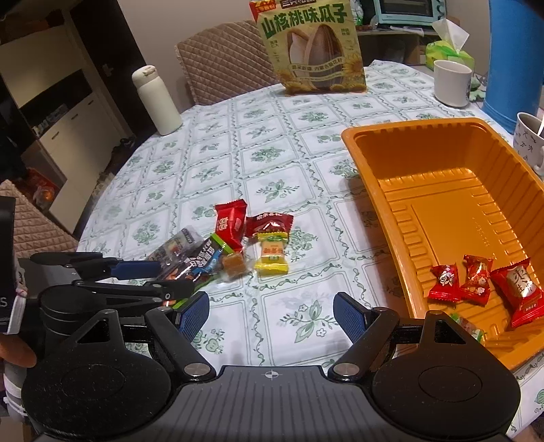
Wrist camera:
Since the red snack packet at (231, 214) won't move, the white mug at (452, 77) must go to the left in the image to meet it.
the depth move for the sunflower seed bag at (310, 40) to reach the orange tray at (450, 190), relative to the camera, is closer
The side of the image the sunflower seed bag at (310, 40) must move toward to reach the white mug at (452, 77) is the right.
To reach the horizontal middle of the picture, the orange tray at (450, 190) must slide left.
